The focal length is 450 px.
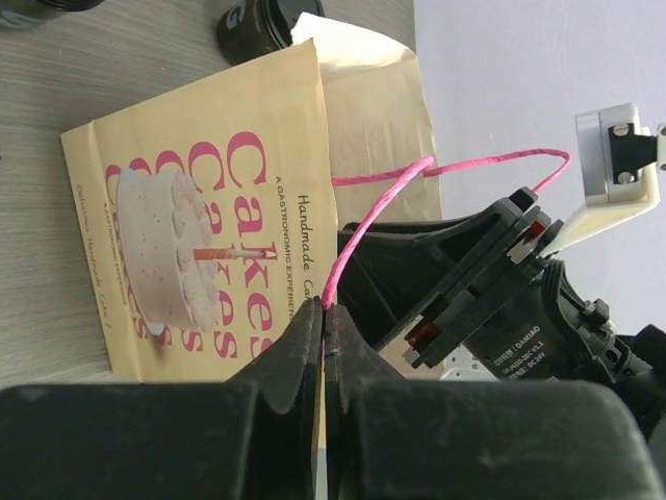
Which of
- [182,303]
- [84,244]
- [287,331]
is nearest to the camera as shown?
[287,331]

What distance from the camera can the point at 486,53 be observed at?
85.4 cm

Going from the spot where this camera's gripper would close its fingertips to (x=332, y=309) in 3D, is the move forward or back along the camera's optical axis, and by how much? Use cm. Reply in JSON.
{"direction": "back", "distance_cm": 1.9}

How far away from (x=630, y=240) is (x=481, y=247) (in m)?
0.680

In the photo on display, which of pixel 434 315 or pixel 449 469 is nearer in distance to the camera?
pixel 449 469

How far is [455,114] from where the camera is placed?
896 millimetres

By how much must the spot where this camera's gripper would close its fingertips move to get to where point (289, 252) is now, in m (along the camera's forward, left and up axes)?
(0.081, 0.018, 0.017)

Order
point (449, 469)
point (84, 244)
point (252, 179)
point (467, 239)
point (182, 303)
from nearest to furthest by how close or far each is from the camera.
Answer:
point (449, 469), point (467, 239), point (252, 179), point (182, 303), point (84, 244)

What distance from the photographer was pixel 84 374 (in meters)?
0.378

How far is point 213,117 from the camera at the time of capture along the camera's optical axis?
0.246 m

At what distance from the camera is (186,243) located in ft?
0.923

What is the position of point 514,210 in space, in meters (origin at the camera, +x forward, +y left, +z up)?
(0.197, -0.079, 0.017)

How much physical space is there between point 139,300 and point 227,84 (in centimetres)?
18.0

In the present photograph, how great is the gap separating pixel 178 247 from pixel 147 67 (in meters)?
0.239

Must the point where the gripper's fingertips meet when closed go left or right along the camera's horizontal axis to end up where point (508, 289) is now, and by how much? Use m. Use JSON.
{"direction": "right", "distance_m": 0.083}

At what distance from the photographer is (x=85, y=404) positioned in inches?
1.28

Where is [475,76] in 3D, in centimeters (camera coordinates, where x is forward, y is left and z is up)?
(86.8, -27.4, 33.4)

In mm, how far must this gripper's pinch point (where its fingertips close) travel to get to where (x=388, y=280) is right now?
96

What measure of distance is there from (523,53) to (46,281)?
32.67 inches

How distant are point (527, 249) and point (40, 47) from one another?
0.392m

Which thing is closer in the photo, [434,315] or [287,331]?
[287,331]

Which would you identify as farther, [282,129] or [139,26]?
[139,26]

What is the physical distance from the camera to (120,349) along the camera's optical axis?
0.372 m

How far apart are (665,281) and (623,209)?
0.661m

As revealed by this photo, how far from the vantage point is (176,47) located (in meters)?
0.457

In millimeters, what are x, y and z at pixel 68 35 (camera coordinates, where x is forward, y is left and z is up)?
(372, 222, 179)

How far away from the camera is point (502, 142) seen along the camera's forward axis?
2.779 ft
